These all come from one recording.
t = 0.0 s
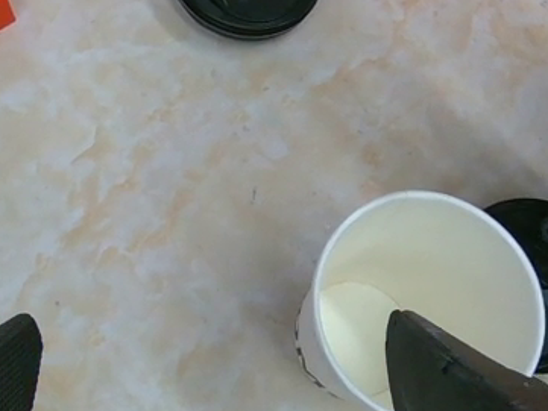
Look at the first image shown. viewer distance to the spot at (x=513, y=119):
40.8 cm
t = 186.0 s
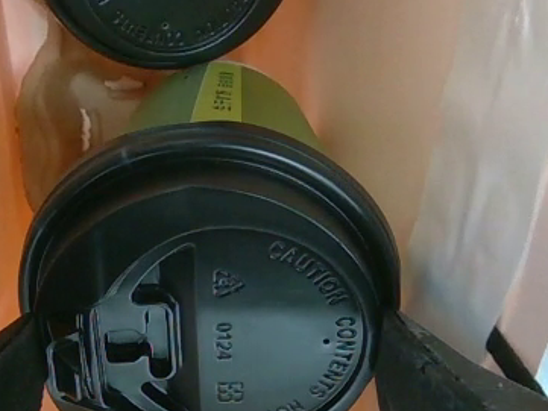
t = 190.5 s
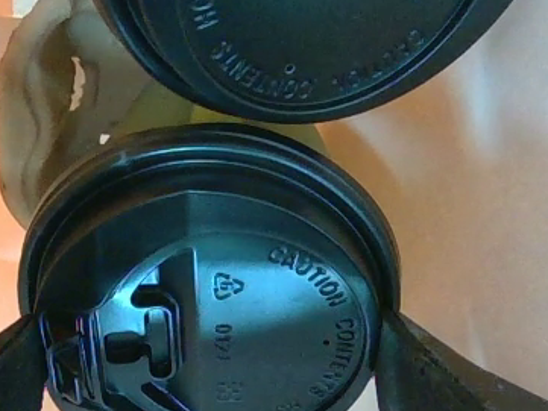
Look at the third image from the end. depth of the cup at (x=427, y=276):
30.9 cm
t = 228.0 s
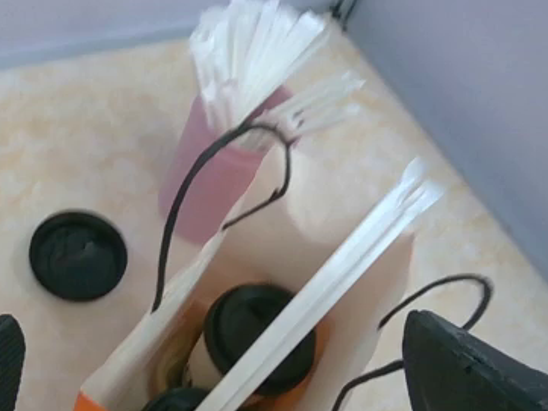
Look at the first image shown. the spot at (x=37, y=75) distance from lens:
37.2 cm
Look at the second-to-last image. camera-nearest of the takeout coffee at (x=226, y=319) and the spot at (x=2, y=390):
The spot at (x=2, y=390)
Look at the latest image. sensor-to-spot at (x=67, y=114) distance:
73.3 cm
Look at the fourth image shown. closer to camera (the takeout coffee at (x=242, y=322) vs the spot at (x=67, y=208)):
The takeout coffee at (x=242, y=322)
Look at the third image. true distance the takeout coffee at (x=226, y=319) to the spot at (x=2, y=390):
4.9 cm
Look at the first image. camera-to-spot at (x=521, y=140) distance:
40.4 cm
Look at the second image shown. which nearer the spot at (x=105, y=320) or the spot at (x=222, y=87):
The spot at (x=105, y=320)
